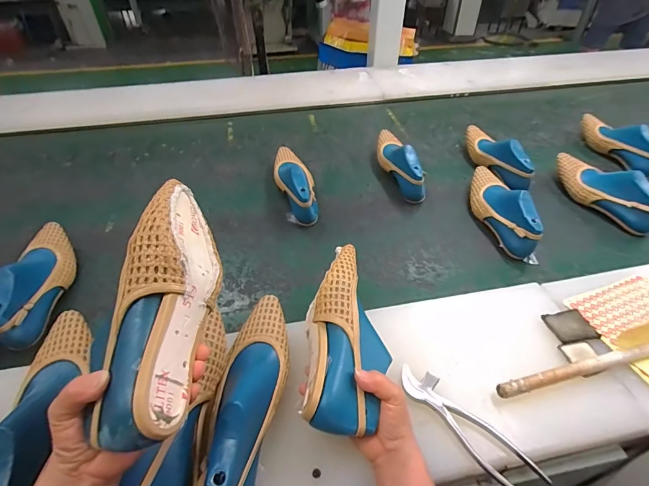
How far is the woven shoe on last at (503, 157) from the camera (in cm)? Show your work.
Opposite edges: (466, 131), (532, 176)
Actual size ≈ 20.2 cm
Apparent size = √((532 - 466)² + (176 - 131)²) = 80 px
Focal length ≈ 360 px
Depth = focal length × actual size / apparent size = 360 × 20.2 / 80 = 90.9 cm
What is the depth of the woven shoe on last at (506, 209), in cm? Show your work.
Opposite edges: (470, 183), (537, 262)
Actual size ≈ 22.0 cm
Apparent size = √((537 - 470)² + (262 - 183)²) = 104 px
Depth = focal length × actual size / apparent size = 360 × 22.0 / 104 = 76.2 cm
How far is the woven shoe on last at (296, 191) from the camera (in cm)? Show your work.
Opposite edges: (281, 145), (310, 225)
Actual size ≈ 19.7 cm
Apparent size = √((310 - 281)² + (225 - 145)²) = 85 px
Depth = focal length × actual size / apparent size = 360 × 19.7 / 85 = 83.4 cm
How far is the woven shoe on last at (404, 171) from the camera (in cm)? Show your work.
Opposite edges: (379, 133), (425, 197)
Actual size ≈ 19.2 cm
Apparent size = √((425 - 379)² + (197 - 133)²) = 79 px
Depth = focal length × actual size / apparent size = 360 × 19.2 / 79 = 87.5 cm
